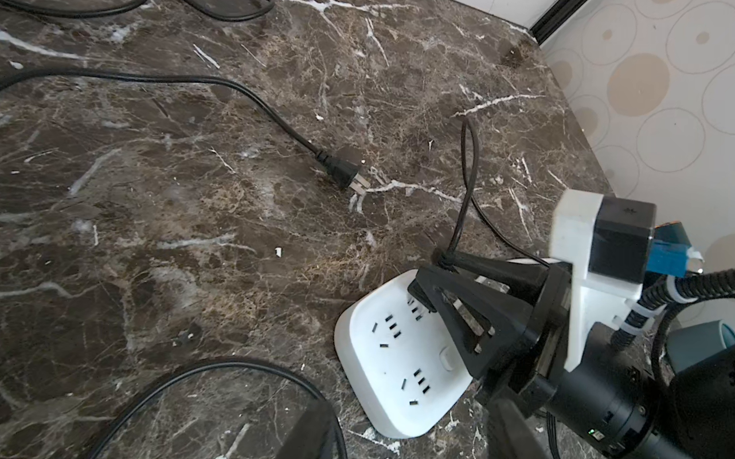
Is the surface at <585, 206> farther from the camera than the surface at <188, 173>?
No
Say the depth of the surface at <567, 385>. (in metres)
0.222 m
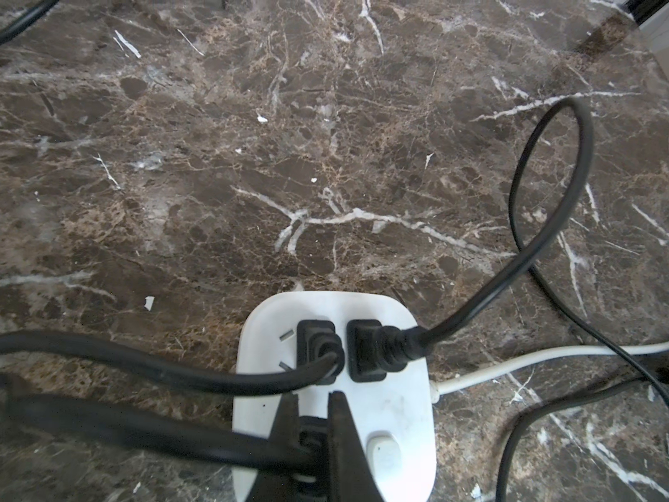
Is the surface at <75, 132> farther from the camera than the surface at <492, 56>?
No
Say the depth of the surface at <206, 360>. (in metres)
0.146 m
